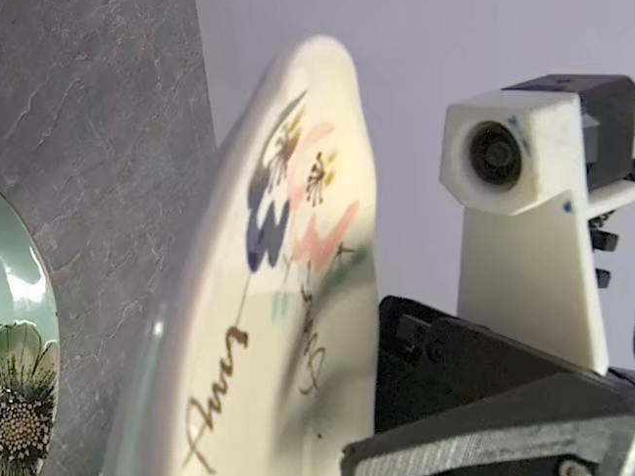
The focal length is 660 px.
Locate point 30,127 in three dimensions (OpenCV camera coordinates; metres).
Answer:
(-0.165, -0.062, 0.364)

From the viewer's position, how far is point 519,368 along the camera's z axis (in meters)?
0.23

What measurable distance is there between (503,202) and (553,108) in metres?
0.03

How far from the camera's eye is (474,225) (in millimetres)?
239

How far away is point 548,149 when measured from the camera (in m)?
0.22

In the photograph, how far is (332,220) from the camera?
162mm

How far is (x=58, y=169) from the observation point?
387mm

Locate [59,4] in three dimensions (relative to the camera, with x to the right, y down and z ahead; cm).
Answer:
(-15.8, -13.8, 39.1)

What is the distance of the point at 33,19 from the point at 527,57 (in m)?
0.38

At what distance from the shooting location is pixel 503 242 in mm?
234

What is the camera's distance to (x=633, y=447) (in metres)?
0.19

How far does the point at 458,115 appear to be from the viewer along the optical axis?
9.21 inches

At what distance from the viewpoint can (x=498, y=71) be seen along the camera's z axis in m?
0.59

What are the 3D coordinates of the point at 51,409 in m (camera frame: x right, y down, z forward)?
(-0.141, 0.088, 0.334)
